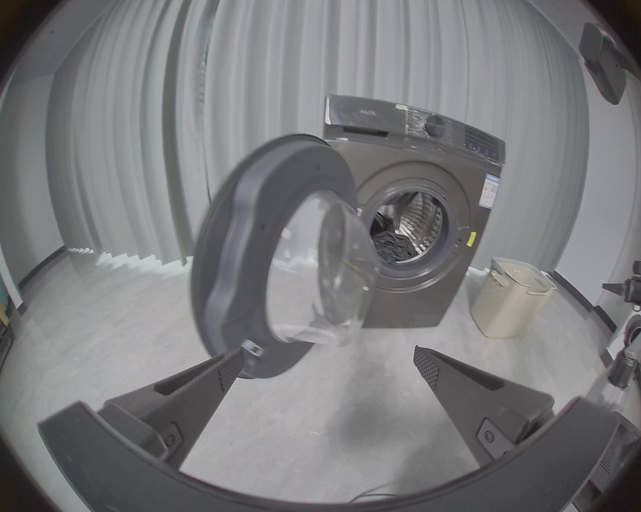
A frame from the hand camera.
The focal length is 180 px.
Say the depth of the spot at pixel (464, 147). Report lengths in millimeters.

393 mm

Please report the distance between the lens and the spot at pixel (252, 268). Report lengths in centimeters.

19 cm

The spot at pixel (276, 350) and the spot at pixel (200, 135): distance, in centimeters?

115 cm

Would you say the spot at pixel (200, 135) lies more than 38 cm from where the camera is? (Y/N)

Y

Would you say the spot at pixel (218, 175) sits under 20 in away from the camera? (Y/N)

N

